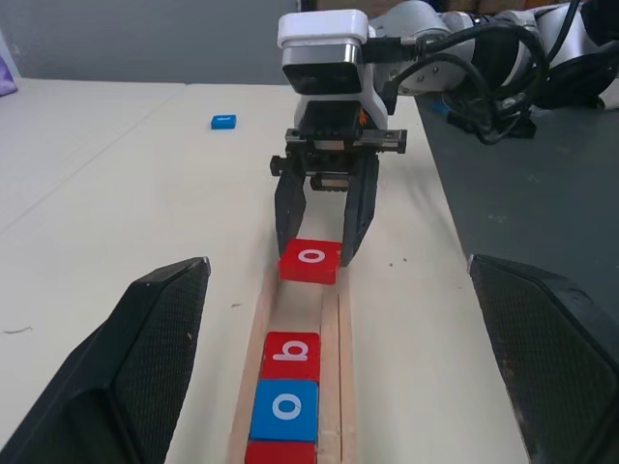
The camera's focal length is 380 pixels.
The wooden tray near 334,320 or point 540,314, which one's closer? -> point 540,314
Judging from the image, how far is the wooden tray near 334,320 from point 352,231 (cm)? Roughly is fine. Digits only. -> 6
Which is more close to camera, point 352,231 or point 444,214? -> point 352,231
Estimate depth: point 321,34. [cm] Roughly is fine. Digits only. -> 18
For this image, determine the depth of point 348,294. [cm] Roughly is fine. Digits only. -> 26
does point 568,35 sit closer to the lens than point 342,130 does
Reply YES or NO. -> NO
